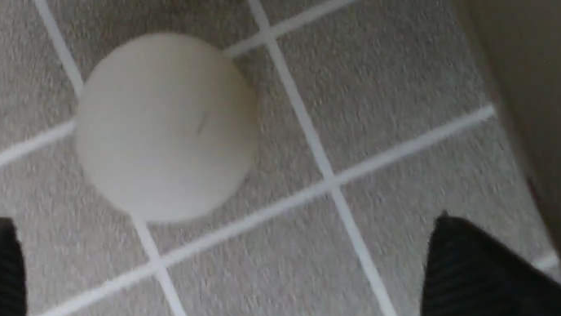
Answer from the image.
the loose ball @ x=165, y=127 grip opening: 3.9 cm.
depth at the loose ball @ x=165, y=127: 14.8 cm.
